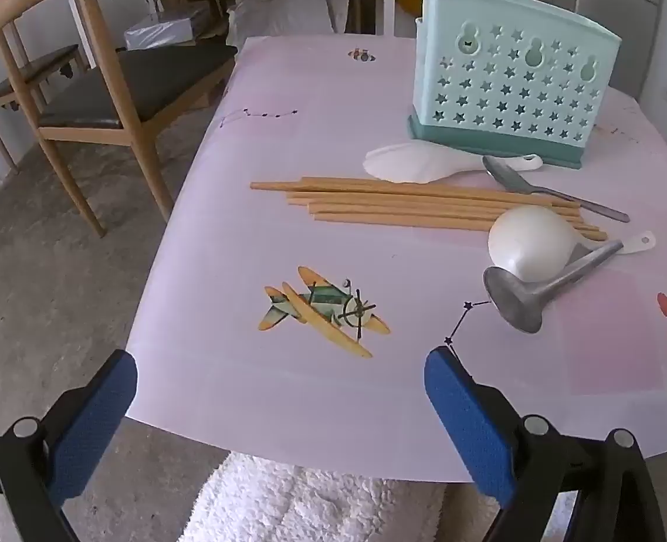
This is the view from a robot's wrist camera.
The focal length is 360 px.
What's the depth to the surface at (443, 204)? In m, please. 0.252
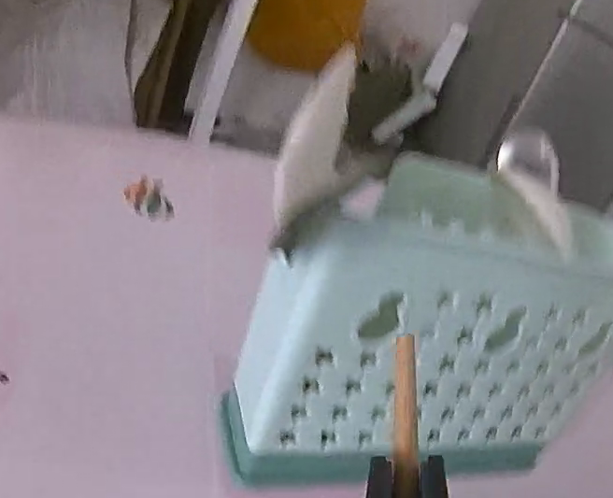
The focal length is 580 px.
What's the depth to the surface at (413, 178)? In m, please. 0.247
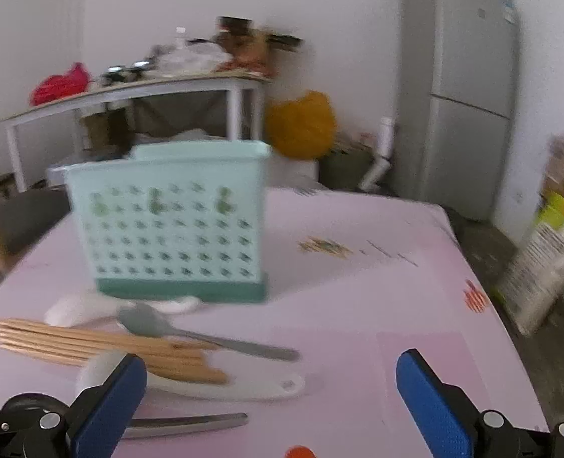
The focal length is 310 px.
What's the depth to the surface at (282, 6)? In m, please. 1.730
